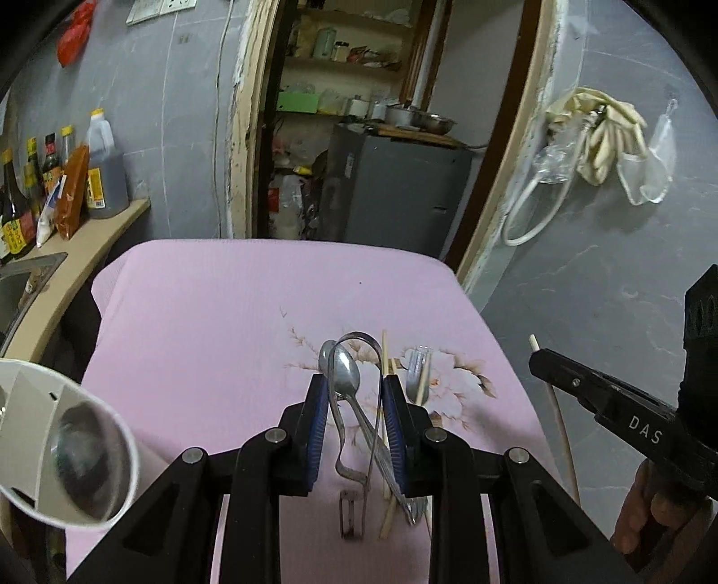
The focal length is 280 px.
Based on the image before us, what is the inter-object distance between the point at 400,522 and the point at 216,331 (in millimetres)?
246

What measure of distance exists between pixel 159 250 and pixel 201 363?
0.166m

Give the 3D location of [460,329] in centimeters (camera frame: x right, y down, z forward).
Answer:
(13.6, 2.0, 33.8)

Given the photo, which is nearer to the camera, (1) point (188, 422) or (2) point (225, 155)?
(1) point (188, 422)

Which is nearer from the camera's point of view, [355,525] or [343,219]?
[355,525]

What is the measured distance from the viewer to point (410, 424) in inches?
3.35

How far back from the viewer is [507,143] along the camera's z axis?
1.936 feet

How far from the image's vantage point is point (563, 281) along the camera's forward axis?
0.600 meters

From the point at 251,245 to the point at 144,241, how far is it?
0.458 meters

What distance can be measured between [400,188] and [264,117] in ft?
2.488

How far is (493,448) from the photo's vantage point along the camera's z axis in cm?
22.0

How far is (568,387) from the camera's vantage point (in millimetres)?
122

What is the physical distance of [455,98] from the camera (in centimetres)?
100.1

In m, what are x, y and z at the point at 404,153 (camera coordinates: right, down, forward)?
(0.181, -0.580, 0.872)

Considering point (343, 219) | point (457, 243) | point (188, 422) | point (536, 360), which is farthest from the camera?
point (343, 219)

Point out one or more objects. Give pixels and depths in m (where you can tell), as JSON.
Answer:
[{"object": "pink cloth", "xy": [202, 324], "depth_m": 0.261}, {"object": "metal spoon", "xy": [348, 375]}, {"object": "grey cabinet", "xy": [395, 189], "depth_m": 0.968}, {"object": "white utensil cup", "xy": [67, 449]}, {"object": "wooden chopstick", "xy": [384, 360], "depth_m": 0.283}, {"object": "clear plastic fork", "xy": [418, 364]}]

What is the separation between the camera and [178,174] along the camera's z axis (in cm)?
46.5

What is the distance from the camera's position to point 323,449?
0.668ft
